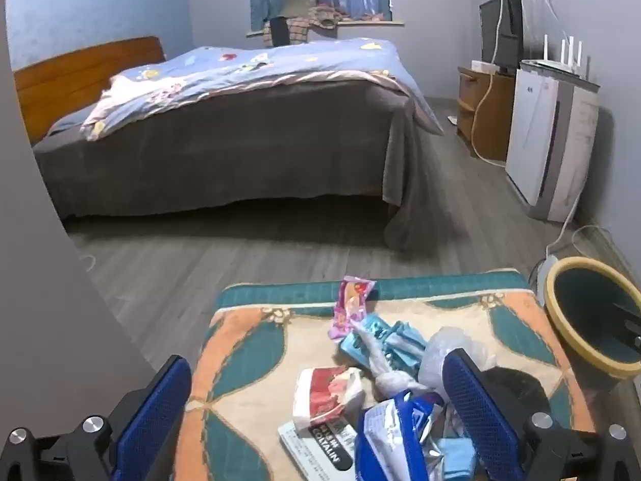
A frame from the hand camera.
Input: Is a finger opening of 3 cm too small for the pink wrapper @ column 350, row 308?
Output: yes
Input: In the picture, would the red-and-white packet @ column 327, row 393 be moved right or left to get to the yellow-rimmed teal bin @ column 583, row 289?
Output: right
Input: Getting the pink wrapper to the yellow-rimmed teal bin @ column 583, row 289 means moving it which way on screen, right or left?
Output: right
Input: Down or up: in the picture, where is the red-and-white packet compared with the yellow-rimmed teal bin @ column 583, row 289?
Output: down
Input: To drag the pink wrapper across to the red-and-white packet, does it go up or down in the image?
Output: down
